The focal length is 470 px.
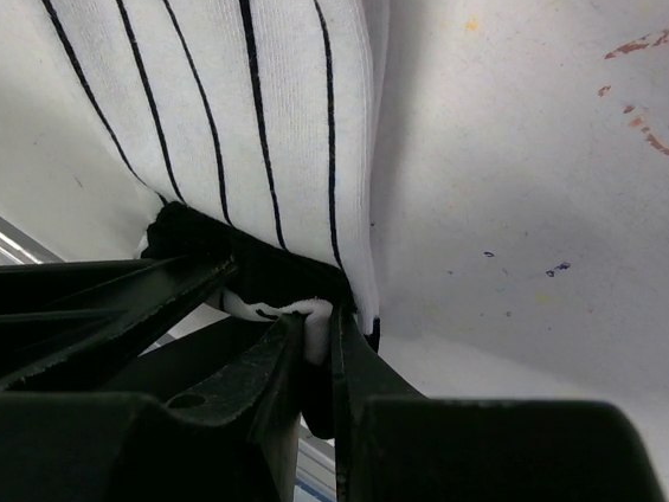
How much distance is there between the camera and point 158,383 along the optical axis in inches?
5.51

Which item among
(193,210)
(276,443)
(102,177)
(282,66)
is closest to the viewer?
(276,443)

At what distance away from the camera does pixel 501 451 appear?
0.031m

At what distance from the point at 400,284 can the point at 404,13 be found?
7.6cm

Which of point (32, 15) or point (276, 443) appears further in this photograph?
point (32, 15)

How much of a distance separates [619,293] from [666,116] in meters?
0.045

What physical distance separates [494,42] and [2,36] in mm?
141

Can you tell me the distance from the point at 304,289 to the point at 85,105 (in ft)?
0.255

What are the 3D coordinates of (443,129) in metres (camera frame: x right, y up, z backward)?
(0.023, 0.026, -0.099)

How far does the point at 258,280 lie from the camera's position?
0.138m

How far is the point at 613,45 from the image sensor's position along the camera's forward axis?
2.98 inches

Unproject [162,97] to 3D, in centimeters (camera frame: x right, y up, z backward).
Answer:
(-4.2, 3.7, -11.4)

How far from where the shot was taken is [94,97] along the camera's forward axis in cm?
12.1

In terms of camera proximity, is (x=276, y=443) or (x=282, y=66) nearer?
(x=276, y=443)

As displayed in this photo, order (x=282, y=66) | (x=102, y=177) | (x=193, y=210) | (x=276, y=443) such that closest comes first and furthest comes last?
(x=276, y=443) < (x=282, y=66) < (x=193, y=210) < (x=102, y=177)

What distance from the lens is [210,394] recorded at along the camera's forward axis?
2.99 inches

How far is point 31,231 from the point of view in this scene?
22.7 centimetres

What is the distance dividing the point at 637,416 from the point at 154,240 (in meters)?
0.154

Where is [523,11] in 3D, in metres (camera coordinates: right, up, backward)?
(0.032, 0.040, -0.078)

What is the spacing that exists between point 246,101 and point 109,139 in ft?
0.161

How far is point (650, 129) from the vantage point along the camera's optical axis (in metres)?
0.082

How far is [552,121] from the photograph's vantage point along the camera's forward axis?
0.289ft

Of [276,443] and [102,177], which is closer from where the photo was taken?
[276,443]
